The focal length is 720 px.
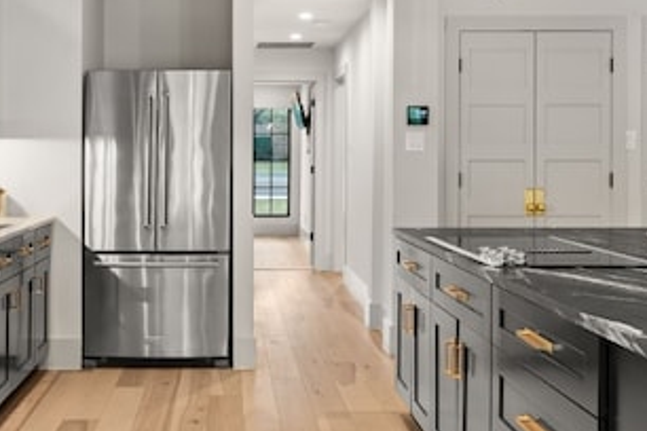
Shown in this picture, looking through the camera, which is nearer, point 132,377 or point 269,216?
point 132,377

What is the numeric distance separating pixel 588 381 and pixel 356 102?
17.7ft

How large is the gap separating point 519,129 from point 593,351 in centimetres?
374

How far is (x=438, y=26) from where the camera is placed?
5185 mm

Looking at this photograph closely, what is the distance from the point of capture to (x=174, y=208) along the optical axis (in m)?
4.47

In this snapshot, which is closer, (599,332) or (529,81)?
(599,332)

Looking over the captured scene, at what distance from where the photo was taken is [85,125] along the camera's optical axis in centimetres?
444

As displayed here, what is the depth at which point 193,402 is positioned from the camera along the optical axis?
3982 mm

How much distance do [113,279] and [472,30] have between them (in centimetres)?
306

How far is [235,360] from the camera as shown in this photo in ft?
15.1

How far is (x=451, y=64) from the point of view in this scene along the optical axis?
5233mm

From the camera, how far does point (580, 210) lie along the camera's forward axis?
539cm

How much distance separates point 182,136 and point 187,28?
1.33 metres

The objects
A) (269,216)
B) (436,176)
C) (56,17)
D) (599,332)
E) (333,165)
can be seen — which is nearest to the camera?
(599,332)

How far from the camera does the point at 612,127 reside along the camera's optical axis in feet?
17.6

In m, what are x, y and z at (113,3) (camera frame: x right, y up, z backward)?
(-1.60, 1.62, -5.31)

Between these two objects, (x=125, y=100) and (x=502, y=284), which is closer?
(x=502, y=284)

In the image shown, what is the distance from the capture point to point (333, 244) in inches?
338

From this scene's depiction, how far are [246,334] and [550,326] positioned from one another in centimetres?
285

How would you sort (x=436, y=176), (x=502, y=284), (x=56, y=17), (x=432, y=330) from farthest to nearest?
(x=436, y=176), (x=56, y=17), (x=432, y=330), (x=502, y=284)

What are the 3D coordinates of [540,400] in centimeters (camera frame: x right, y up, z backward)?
(60, -51, -211)

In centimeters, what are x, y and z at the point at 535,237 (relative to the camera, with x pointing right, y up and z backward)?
(96, -9, -337)

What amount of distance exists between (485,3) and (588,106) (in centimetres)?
107
